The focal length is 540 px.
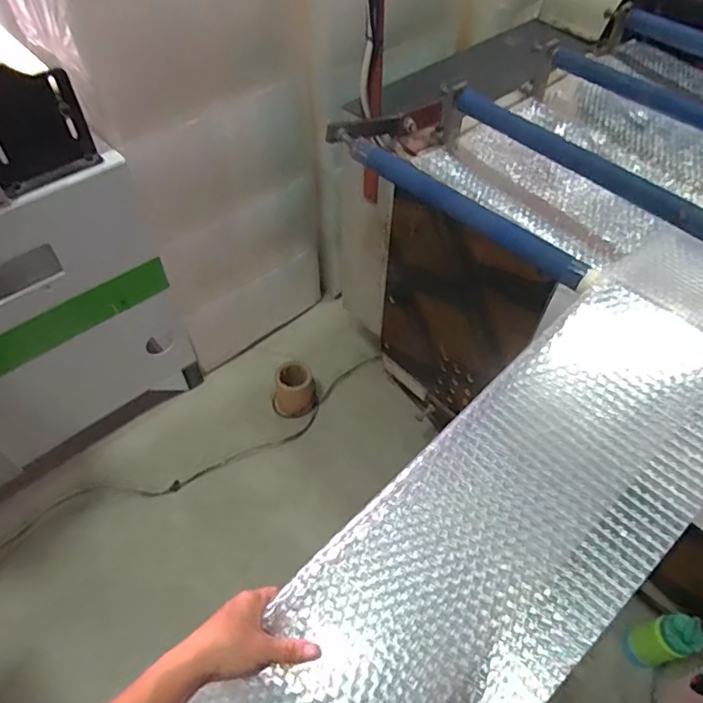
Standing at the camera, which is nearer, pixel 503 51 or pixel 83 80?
pixel 83 80

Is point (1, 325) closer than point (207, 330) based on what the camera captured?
Yes

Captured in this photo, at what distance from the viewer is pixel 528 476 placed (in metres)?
0.55

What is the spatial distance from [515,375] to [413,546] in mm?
213

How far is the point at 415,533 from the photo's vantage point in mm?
523

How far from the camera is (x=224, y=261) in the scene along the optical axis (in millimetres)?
1384

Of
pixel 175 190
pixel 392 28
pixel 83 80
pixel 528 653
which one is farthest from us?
pixel 392 28

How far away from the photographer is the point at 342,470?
135.9 centimetres

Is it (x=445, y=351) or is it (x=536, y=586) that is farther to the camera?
(x=445, y=351)

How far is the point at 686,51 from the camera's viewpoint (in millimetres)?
1141

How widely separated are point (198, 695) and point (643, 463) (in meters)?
0.48

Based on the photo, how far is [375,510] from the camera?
53.4 centimetres

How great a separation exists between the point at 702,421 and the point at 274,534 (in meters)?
1.00

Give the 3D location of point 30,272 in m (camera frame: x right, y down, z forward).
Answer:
(-0.611, -0.151, 1.026)

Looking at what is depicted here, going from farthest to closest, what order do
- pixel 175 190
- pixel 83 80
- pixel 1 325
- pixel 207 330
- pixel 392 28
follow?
1. pixel 207 330
2. pixel 392 28
3. pixel 175 190
4. pixel 1 325
5. pixel 83 80

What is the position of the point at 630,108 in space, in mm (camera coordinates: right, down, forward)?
(546, -475, 1055)

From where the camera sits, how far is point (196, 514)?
1344mm

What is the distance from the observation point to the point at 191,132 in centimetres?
110.1

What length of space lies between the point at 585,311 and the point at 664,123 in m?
0.65

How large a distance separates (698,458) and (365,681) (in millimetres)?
383

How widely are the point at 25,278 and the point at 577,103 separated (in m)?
1.12

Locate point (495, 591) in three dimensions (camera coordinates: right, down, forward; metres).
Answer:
(0.135, 0.226, 0.505)

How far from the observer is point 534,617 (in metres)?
0.49
